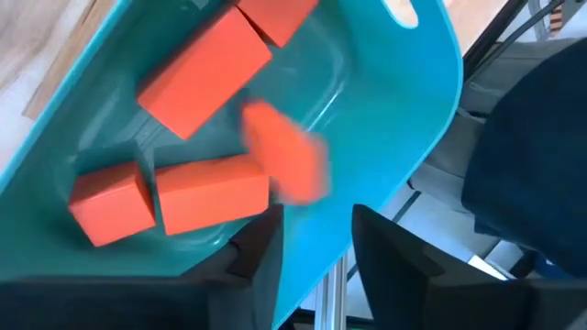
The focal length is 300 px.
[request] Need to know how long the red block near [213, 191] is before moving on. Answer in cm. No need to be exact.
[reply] 6 cm
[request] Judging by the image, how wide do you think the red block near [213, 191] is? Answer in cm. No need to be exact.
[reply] 4 cm
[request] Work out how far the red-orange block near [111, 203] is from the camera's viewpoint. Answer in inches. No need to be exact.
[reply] 6 in
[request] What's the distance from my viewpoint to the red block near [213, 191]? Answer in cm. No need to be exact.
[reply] 17 cm
